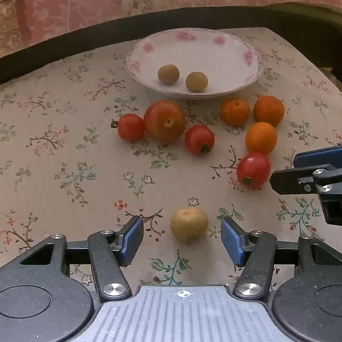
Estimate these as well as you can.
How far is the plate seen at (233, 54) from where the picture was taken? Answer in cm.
30.5
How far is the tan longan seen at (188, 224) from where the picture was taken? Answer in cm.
16.4
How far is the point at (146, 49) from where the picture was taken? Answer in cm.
30.7
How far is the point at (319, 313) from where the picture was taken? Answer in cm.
4.0
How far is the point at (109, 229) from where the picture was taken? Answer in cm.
18.7
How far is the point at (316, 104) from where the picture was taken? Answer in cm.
26.3
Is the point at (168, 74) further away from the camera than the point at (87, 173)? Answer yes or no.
Yes
